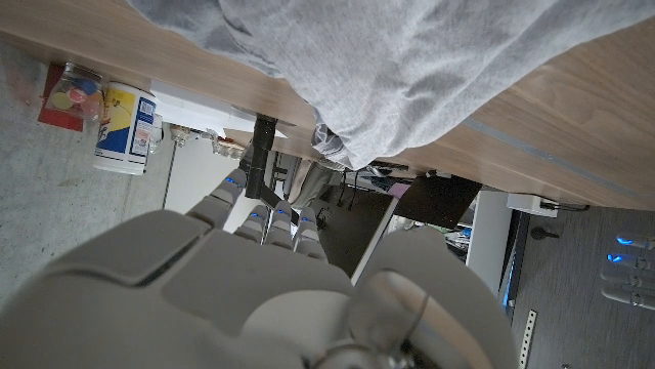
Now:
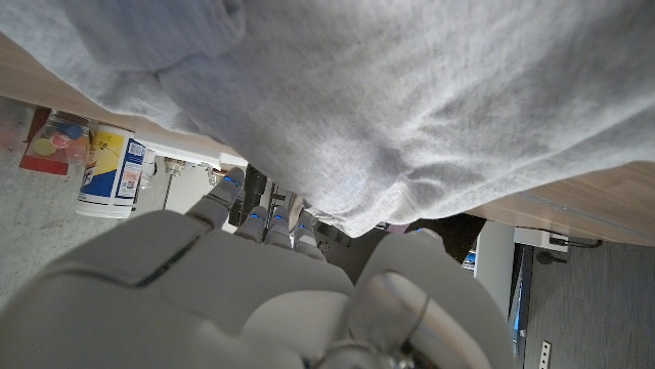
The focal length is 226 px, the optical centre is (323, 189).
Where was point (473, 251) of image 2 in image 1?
[469, 225]
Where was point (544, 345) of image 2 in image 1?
[531, 314]
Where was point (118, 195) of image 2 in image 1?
[132, 152]
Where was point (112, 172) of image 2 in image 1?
[125, 129]
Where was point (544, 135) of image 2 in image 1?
[505, 22]
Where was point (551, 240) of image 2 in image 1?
[541, 204]
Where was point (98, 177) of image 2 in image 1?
[113, 133]
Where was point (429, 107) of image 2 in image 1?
[421, 9]
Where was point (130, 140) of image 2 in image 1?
[141, 99]
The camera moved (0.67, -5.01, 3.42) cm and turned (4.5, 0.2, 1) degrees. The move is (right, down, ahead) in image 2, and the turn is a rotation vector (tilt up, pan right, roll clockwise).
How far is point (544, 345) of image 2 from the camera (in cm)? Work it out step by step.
Same point in image 1: (531, 314)
Lens distortion: small, but non-square pixels can throw off triangulation
Estimated depth ≈ 151.6 cm
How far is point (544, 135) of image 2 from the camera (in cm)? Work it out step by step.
Same point in image 1: (505, 22)
Lens distortion: small, but non-square pixels can throw off triangulation
Estimated depth ≈ 8.4 cm
